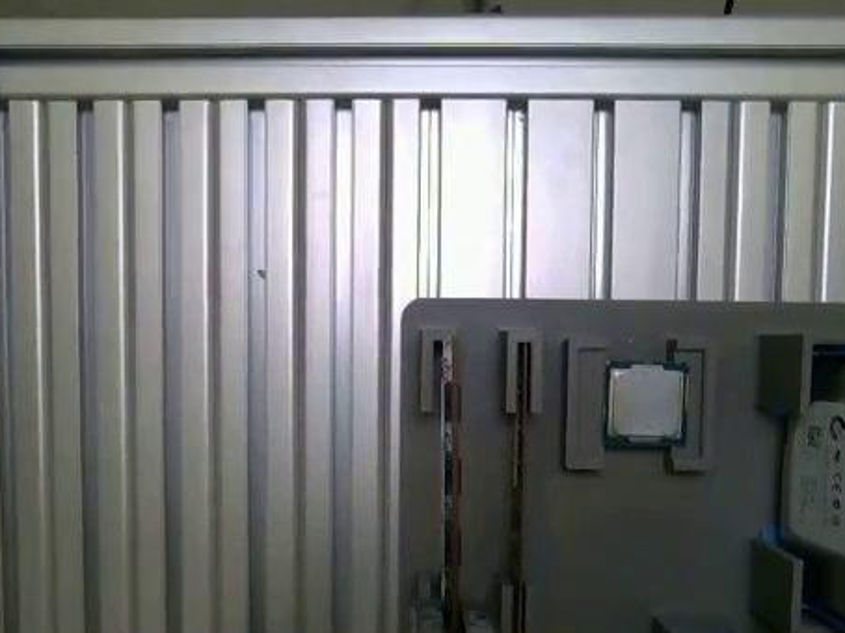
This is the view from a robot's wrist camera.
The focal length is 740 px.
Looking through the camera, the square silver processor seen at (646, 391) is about 32 cm away.
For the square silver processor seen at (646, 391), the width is 3 cm.
